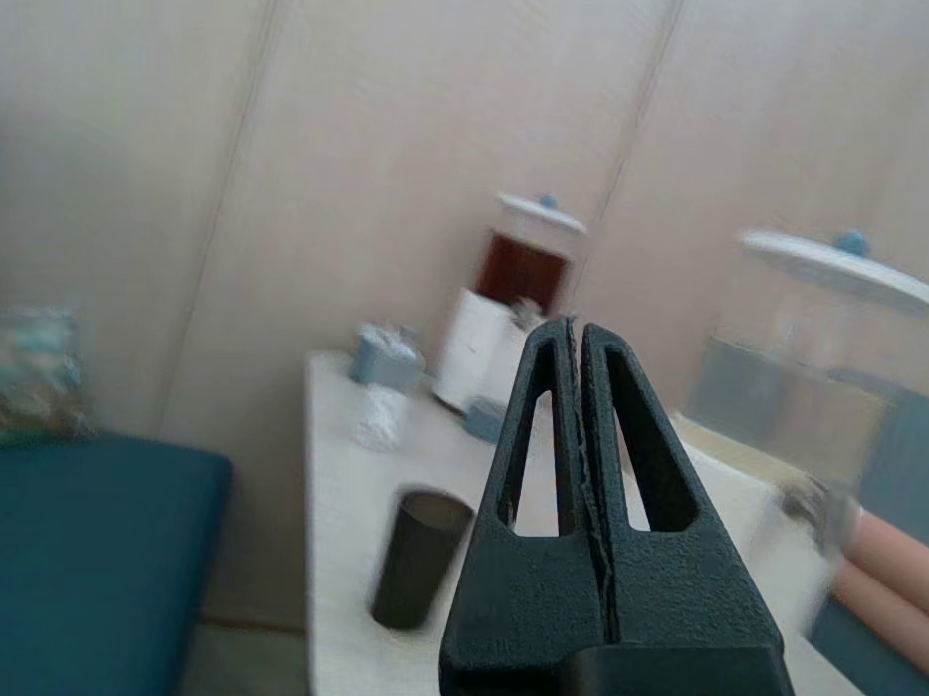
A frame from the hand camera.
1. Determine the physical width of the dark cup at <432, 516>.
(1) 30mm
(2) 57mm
(2)
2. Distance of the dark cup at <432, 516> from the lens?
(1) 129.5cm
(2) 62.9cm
(2)
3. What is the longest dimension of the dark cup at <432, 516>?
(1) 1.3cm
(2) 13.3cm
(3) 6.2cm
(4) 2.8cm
(2)
